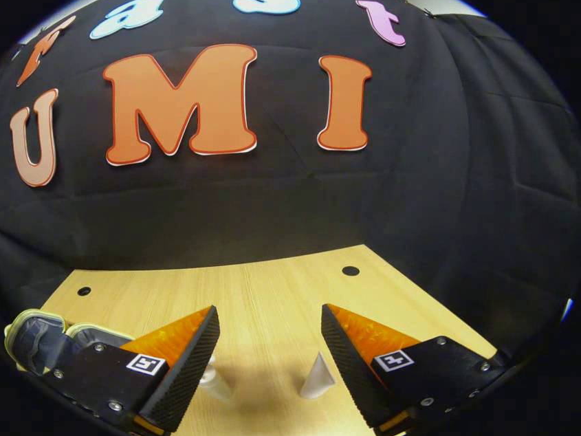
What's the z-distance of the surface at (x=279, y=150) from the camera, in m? Estimated at 0.506 m.
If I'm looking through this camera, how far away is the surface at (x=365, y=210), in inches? It's about 27.5 in away.
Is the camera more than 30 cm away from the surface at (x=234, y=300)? yep
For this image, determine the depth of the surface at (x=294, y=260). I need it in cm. Estimated at 69.2 cm.
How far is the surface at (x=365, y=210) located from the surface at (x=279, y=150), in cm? Around 36.8 cm.
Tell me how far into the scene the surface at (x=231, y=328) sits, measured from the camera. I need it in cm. About 41.9 cm.
